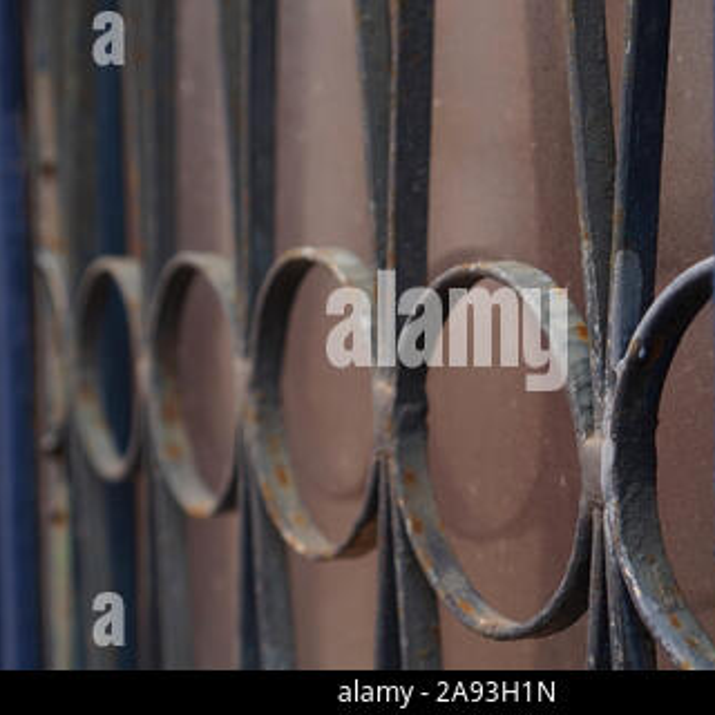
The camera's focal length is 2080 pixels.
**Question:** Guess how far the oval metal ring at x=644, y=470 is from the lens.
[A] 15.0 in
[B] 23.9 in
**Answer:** [B]

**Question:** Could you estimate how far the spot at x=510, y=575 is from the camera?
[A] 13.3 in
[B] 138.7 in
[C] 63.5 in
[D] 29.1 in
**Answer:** [D]

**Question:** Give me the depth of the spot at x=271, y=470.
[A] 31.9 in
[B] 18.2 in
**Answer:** [A]

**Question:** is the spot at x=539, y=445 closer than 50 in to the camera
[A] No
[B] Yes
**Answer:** [B]

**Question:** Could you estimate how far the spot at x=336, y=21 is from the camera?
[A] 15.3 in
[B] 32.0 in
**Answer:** [B]

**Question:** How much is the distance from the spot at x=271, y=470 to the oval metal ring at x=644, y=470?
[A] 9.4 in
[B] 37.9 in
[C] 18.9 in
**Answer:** [A]

